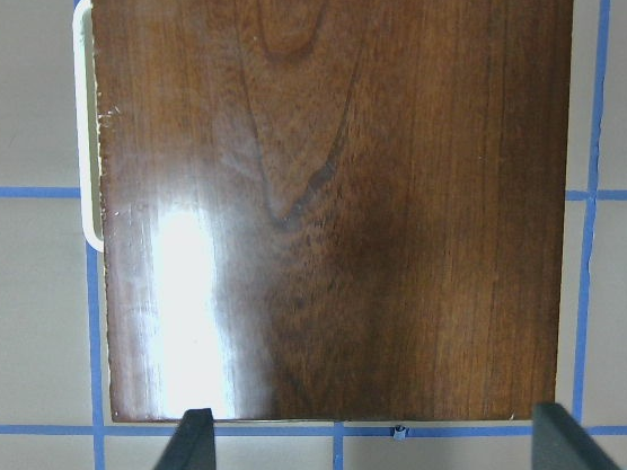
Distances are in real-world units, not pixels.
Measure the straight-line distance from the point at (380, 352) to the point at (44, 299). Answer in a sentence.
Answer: The direct distance between the point at (380, 352) and the point at (44, 299) works out to 371 mm.
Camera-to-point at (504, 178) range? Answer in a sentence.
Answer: Measured from the camera, the point at (504, 178) is 284 mm away.
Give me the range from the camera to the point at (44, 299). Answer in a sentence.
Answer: The point at (44, 299) is at a depth of 517 mm.
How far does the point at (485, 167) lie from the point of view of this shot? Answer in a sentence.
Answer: The depth at the point at (485, 167) is 284 mm.
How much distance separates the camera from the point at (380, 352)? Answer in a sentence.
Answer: Along the camera's viewing axis, the point at (380, 352) is 298 mm out.
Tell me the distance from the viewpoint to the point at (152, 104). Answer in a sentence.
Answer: The depth at the point at (152, 104) is 285 mm.
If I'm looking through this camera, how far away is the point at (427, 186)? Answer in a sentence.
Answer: From the lens, the point at (427, 186) is about 287 mm away.
